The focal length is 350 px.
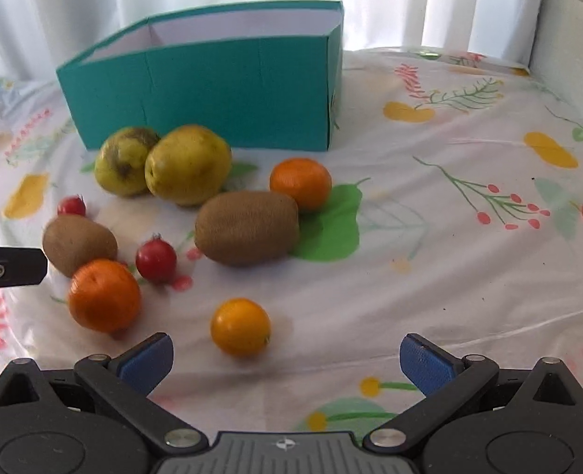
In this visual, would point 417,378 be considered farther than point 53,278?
No

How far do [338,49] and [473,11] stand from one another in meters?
0.368

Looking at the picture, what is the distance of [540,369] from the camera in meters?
0.069

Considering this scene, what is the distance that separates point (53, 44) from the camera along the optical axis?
432mm

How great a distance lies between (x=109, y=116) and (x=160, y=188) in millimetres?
152

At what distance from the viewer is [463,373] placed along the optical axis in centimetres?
7.6

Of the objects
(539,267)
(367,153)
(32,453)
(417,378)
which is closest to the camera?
(32,453)

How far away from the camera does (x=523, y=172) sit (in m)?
0.291

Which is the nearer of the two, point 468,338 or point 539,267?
point 468,338

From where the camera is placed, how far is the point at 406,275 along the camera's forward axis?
8.54 inches

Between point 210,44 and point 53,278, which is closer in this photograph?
point 53,278

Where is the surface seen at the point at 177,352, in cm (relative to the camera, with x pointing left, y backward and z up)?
(6.6, -18.7, -6.7)

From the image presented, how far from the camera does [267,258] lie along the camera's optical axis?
0.230 metres

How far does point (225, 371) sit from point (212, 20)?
1.469 ft

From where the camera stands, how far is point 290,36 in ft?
0.781

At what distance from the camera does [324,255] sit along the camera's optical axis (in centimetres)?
23.1

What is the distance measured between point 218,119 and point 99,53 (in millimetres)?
209

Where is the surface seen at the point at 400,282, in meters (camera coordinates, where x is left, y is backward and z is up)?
(-0.070, -0.213, -0.028)

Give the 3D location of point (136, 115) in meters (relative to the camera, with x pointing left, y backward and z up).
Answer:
(0.153, -0.308, 0.123)

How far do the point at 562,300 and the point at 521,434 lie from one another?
0.211 meters

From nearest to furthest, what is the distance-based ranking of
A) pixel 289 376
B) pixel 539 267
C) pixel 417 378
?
1. pixel 417 378
2. pixel 289 376
3. pixel 539 267

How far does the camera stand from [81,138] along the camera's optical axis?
0.342 m

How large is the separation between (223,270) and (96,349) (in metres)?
0.099
